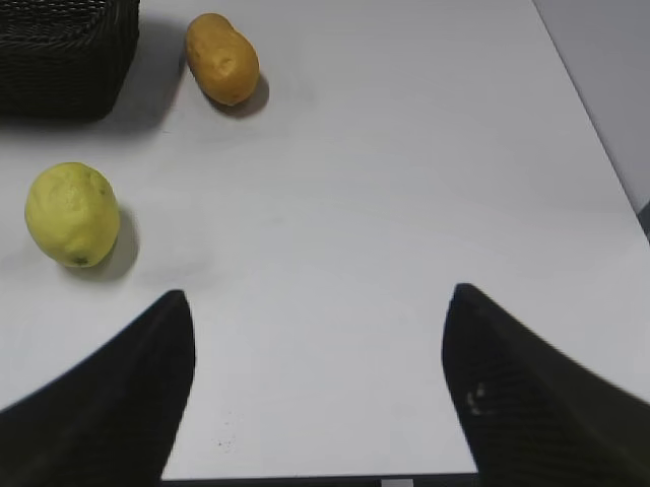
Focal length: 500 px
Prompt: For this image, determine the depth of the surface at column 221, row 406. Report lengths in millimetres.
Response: 337

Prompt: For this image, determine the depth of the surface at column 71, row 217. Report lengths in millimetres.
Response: 352

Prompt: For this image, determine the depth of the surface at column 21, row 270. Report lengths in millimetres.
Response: 409

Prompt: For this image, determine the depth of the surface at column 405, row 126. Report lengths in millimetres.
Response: 488

